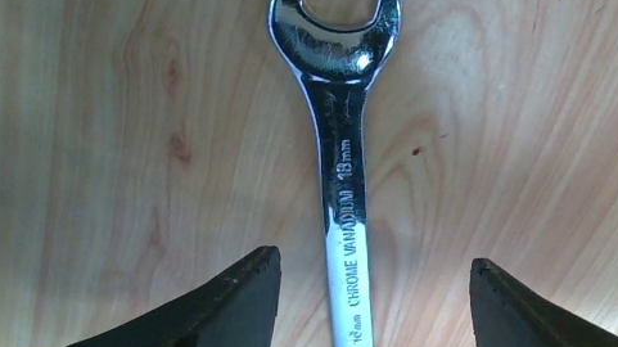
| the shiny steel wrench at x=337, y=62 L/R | left |
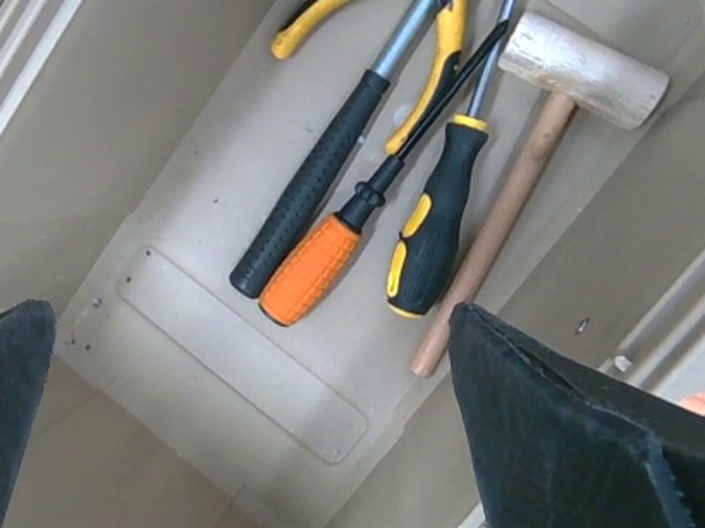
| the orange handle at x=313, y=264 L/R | right |
